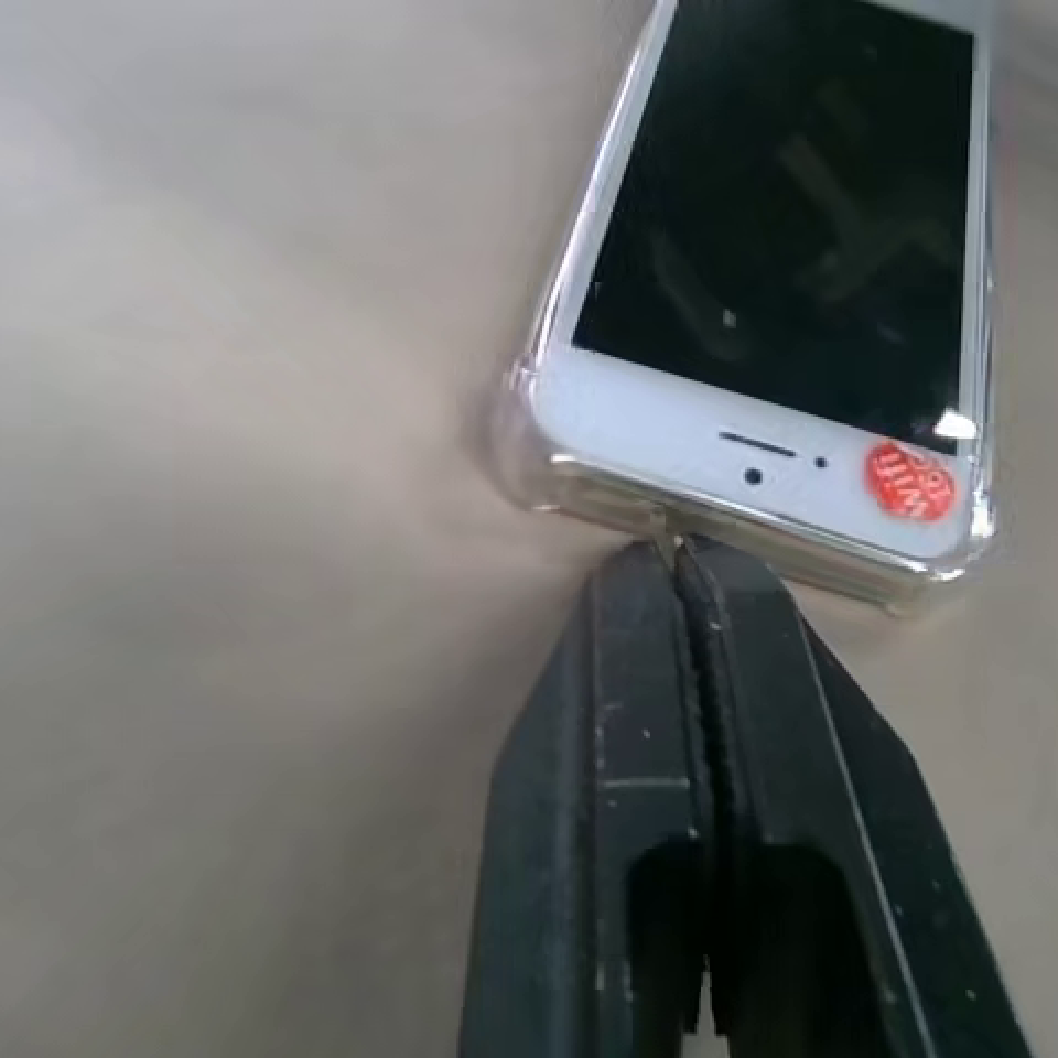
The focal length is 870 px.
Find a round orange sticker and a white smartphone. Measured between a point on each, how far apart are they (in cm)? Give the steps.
Round orange sticker: pixel (911, 483), depth ≈ 10.7 cm
White smartphone: pixel (763, 331), depth ≈ 11.4 cm
Difference in the image plane ≈ 2.6 cm
Depth difference = 11.4 − 10.7 = 0.7 cm
Total distance = √(difference in the image plane² + depth difference²) = √(2.6² + 0.7²) = 2.7 cm
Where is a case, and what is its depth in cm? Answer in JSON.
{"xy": [543, 479], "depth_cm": 10.4}
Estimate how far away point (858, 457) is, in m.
0.107
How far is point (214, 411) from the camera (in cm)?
10.5
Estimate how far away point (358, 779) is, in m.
0.085
